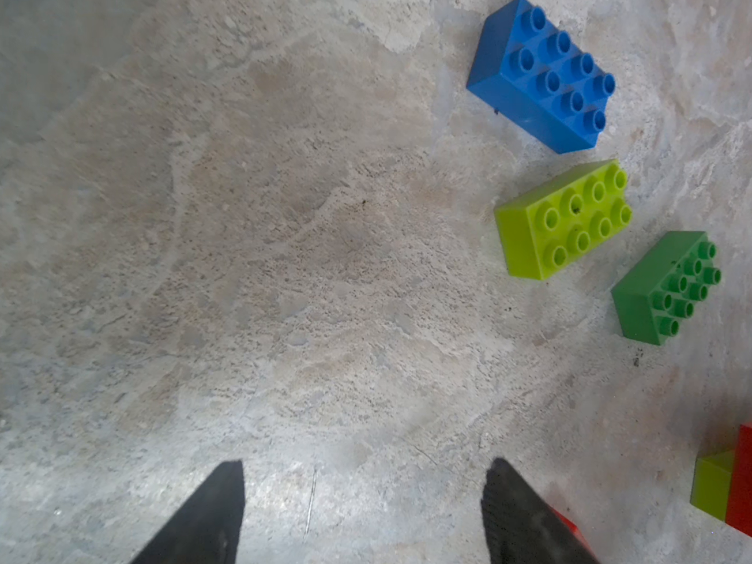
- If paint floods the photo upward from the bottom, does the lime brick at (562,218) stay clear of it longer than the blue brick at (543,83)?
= no
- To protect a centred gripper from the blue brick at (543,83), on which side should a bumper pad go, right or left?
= right
